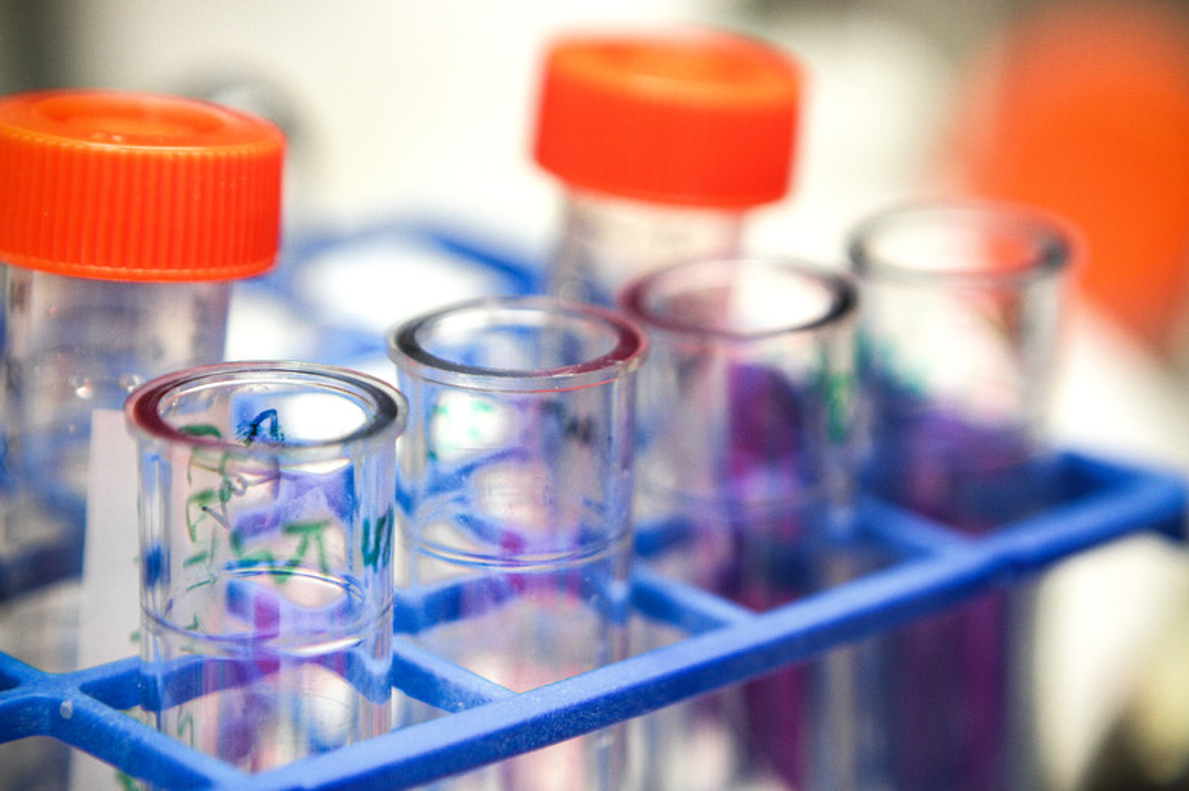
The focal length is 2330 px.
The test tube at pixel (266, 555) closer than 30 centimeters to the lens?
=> Yes.
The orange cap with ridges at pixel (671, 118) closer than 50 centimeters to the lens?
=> Yes.
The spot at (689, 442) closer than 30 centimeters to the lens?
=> Yes.
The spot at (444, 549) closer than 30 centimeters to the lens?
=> Yes.
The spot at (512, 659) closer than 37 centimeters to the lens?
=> Yes.
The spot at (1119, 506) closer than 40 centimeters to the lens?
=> Yes.
